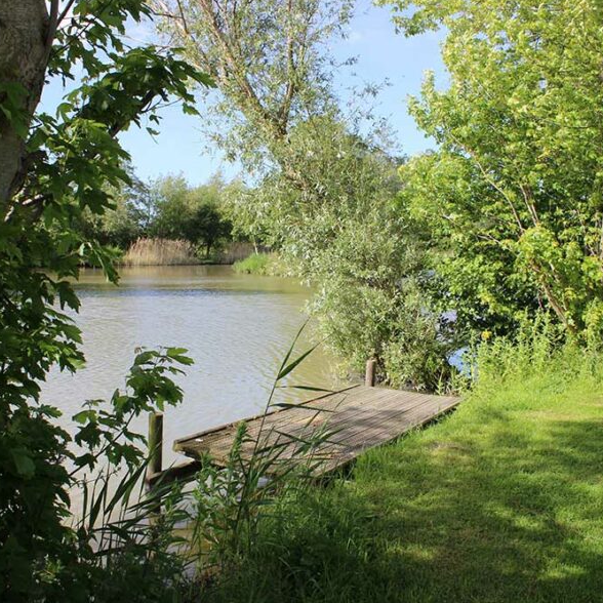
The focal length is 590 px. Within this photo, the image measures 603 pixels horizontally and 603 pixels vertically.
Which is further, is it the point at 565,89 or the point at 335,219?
the point at 335,219

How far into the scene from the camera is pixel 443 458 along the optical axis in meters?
5.27

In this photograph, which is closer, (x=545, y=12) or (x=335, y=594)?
(x=335, y=594)

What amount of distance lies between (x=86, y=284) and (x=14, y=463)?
27977mm

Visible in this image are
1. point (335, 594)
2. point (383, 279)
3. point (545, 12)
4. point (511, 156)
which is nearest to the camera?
point (335, 594)

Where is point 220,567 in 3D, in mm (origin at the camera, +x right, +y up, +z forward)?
(-454, -1502, 3326)

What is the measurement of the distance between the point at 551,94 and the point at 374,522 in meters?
5.74

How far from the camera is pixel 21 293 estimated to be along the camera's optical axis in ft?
7.45

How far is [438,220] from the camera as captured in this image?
30.9ft

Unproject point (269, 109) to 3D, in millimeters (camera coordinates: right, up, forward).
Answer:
(-635, 3778, 11608)

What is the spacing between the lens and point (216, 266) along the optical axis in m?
48.6

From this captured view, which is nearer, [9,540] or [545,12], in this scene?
[9,540]

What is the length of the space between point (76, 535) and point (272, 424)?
4.20 metres

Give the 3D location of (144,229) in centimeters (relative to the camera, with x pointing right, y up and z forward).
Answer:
(-1365, 627, 5123)

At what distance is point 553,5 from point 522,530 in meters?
6.98

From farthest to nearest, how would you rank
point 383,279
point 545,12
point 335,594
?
1. point 383,279
2. point 545,12
3. point 335,594

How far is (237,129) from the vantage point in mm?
11537

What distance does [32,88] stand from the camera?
206cm

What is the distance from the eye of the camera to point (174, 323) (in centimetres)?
1694

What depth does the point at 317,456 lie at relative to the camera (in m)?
5.20

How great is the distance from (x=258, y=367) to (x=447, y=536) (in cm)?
847

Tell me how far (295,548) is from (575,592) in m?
1.51

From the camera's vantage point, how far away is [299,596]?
3073 mm
